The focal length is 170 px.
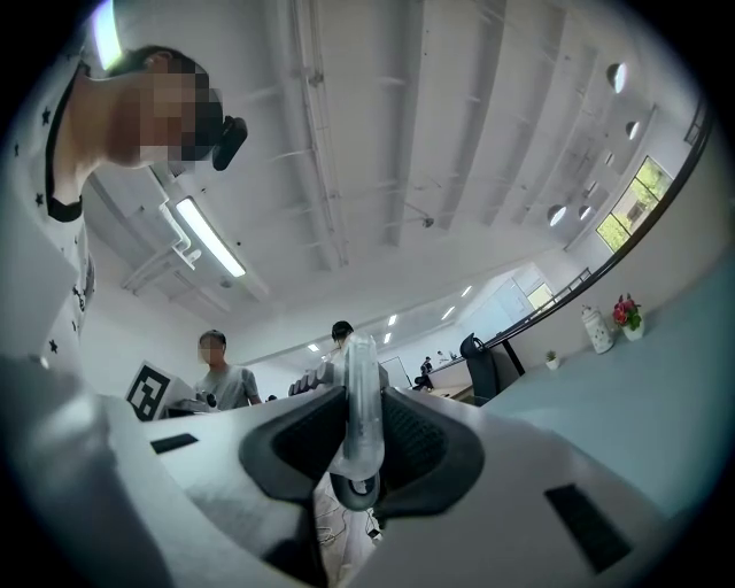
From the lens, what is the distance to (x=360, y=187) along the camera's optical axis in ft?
7.461

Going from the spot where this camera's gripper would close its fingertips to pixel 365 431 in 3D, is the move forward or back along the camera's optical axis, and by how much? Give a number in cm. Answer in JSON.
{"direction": "back", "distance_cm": 2.0}

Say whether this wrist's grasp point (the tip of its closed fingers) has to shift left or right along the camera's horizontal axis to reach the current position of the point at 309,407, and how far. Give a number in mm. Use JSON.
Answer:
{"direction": "left", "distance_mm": 20}

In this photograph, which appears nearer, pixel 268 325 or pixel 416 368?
pixel 268 325

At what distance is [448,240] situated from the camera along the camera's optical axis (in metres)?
3.539

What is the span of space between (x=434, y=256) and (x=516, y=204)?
2.919 meters

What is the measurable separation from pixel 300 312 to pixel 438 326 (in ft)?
15.348

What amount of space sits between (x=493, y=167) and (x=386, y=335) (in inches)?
208.36

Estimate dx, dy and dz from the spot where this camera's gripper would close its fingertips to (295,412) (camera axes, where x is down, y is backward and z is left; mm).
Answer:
(-4, 42, 24)

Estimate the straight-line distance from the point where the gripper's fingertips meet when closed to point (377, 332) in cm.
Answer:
522.6

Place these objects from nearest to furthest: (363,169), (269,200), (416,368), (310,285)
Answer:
(269,200) → (363,169) → (310,285) → (416,368)

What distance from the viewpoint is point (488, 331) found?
16.419 feet

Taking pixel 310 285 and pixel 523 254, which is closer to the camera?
pixel 310 285

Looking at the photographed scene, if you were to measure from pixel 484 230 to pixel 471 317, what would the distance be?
10.502 feet

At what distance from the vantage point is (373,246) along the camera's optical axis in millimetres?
3377

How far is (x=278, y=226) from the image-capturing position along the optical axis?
85.78 inches

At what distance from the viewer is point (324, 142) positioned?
55.44 inches

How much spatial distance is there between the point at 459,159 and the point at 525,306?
13.684 feet

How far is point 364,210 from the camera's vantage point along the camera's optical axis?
262.2 cm

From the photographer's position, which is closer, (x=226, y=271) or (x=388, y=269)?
(x=226, y=271)

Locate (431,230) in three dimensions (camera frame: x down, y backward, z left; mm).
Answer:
(-1539, -3521, -1414)

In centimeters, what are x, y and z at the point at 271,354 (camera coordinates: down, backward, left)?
(86.7, -249.4, 152.4)

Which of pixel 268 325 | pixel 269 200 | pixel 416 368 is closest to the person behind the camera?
pixel 269 200

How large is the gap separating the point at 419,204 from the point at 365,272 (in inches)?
64.73

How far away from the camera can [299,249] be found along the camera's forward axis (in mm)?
2623

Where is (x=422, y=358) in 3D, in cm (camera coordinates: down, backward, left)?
(190.4, -529.1, -178.0)

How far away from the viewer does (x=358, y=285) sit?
3.033 metres
